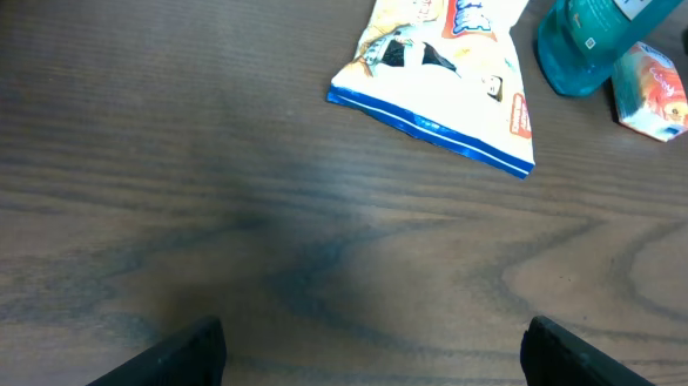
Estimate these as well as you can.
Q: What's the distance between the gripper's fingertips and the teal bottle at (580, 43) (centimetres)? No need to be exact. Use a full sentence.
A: The gap from the gripper tips to the teal bottle at (580, 43) is around 28 cm.
